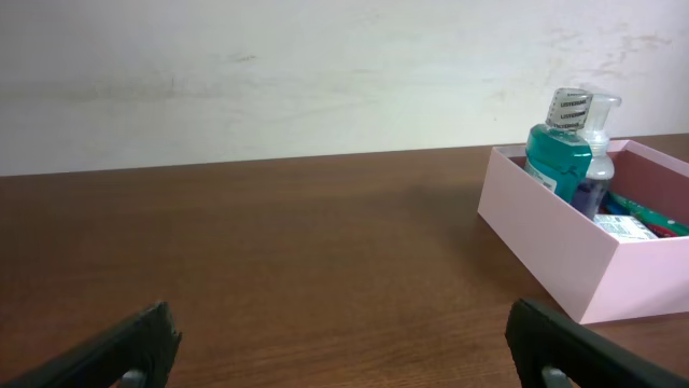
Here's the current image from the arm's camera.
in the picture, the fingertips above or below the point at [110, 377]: Above.
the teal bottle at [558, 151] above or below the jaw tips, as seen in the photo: Above.
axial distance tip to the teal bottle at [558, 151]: 244 mm.
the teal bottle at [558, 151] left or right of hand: Right.
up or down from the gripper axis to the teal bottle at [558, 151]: Down.
